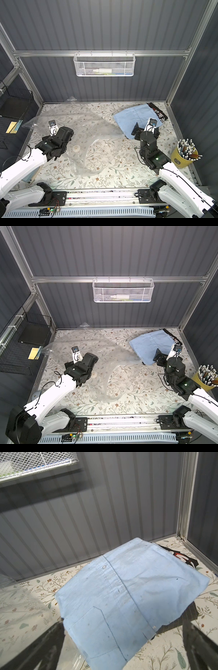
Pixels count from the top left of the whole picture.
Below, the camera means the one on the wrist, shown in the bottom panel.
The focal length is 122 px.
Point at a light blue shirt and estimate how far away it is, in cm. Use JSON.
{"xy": [124, 591], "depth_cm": 25.0}
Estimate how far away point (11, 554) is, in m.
0.52
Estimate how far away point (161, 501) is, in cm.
53.0
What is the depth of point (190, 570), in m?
0.24
